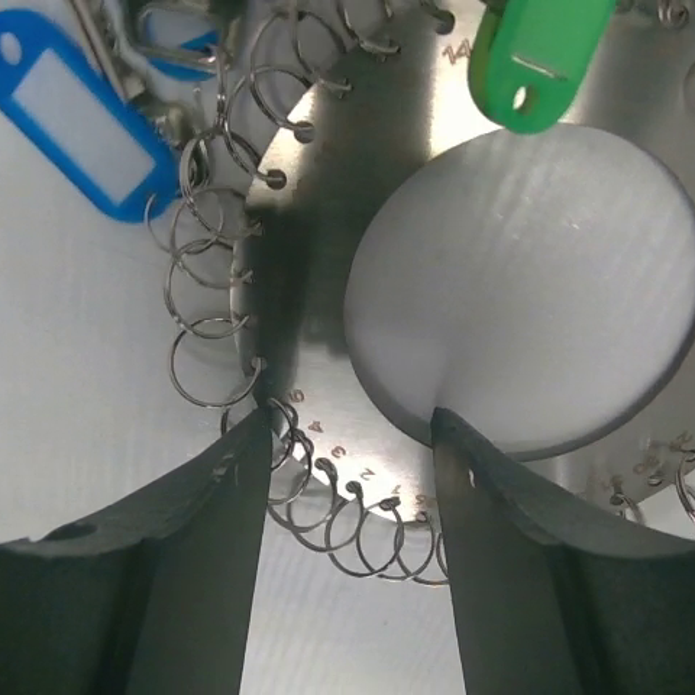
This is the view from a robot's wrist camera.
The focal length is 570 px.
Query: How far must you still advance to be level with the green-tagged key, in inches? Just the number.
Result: 1.1
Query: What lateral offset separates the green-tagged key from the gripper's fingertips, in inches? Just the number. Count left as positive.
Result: -1.4
